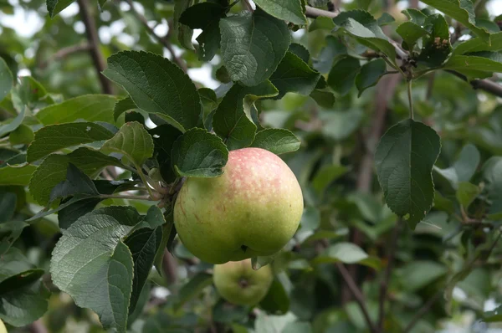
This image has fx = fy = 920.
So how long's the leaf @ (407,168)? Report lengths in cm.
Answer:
About 7.0 centimeters
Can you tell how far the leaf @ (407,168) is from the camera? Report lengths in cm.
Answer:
About 59.0 centimeters
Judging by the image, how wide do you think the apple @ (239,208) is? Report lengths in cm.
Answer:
About 7.3 centimeters
